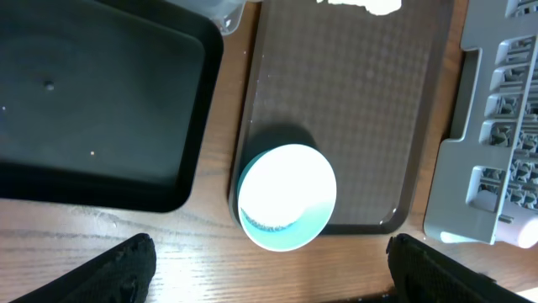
what's the side-to-side gap from the fingers to the white bowl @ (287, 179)
I need it in cm. Just the number. Use signs: + is left.
Answer:
-2.0
what's the side-to-side gap from the fingers to the black tray @ (111, 61)
I need it in cm. Just the number. Count left as positive.
Answer:
+14.9
If the gripper moves 41 centimeters in the direction it points, is it still short of the black tray @ (111, 61), or not? Return a boolean.
Answer:
false
how much further does the gripper need to advance to be level with the white bowl
I need it in cm. Just the number.
Answer:
21.3
Up or down relative to the camera picture to get the arm pointing at the black tray @ (111, 61)?
Answer:
up
